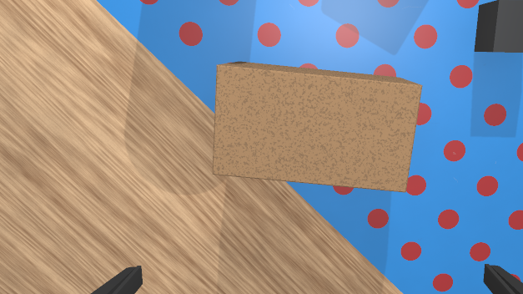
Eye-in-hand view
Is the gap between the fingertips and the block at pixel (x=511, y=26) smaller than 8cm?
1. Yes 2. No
2
